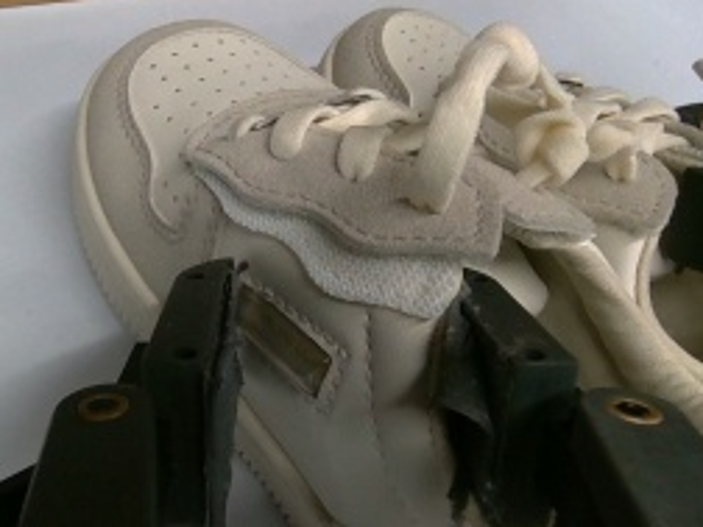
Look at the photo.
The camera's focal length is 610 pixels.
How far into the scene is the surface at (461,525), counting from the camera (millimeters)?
86 mm.
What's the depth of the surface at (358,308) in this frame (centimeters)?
9 cm.
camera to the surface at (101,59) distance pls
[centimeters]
18 cm.
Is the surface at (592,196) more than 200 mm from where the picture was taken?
No.
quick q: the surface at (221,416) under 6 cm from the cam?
No.
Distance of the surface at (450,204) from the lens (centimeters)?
9 cm.
